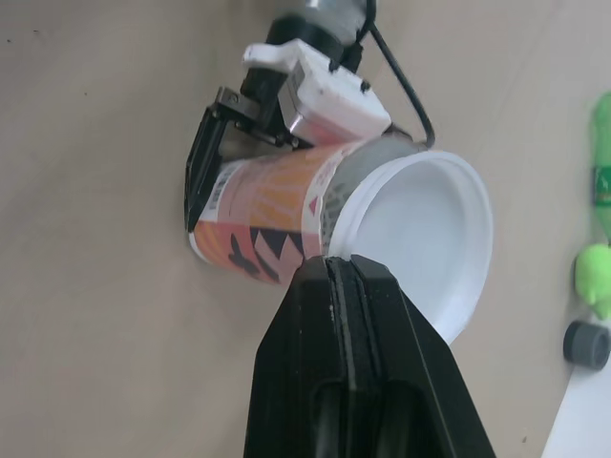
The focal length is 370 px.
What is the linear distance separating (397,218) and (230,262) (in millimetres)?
111

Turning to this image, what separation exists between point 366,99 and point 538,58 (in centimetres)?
37.5

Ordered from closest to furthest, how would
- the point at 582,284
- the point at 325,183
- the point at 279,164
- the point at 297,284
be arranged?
the point at 297,284 < the point at 325,183 < the point at 279,164 < the point at 582,284

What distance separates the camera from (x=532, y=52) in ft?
1.375

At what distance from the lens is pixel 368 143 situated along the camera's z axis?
0.129m

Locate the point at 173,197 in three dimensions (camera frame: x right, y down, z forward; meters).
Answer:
(-0.085, -0.021, 0.237)

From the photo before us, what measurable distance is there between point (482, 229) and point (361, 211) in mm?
60

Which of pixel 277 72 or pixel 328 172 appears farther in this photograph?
pixel 277 72

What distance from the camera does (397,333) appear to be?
64 mm

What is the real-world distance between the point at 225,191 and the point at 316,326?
14.9 cm

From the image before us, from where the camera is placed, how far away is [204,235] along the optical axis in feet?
0.700

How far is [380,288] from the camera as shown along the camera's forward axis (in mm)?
72

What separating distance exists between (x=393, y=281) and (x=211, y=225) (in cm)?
14.9

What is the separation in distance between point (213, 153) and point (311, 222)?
0.109 metres

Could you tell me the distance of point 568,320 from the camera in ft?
1.742

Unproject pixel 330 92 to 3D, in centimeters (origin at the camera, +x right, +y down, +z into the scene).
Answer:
(1.0, -5.9, 15.9)

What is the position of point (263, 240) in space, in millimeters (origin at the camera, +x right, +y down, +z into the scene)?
(-19, 5, 161)

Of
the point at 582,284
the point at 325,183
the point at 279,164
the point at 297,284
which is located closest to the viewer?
the point at 297,284

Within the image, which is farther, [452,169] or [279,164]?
[279,164]

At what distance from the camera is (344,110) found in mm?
164

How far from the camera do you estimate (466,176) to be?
0.126 metres

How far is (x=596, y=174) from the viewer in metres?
0.521
